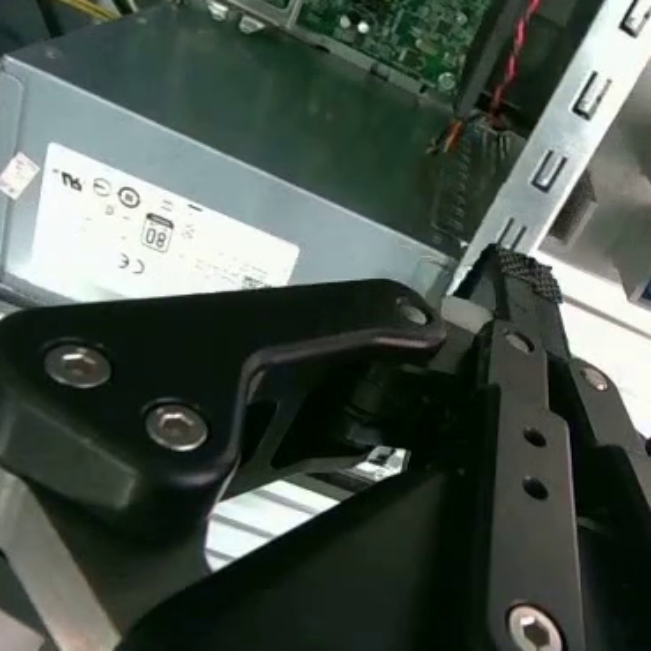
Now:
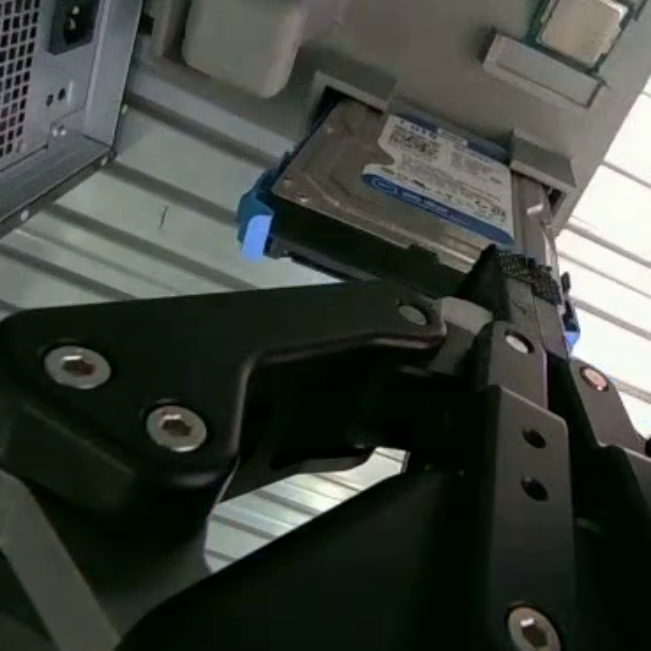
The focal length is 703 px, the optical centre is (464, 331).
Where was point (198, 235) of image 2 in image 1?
hidden
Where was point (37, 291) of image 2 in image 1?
hidden
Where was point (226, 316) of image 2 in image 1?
on the gripper
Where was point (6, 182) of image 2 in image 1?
hidden
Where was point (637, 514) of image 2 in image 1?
on the gripper
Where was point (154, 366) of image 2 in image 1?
on the gripper
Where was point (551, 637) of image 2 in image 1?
on the gripper
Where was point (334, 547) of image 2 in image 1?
on the gripper
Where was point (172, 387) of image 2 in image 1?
on the gripper
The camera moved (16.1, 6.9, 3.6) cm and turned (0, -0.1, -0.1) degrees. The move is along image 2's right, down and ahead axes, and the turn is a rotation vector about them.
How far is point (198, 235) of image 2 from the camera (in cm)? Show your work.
Same point in image 1: hidden, so can't triangulate
Depth by eye ≈ 39.3 cm
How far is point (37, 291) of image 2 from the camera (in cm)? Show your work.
Same point in image 1: hidden, so can't triangulate
Depth by eye ≈ 41.9 cm
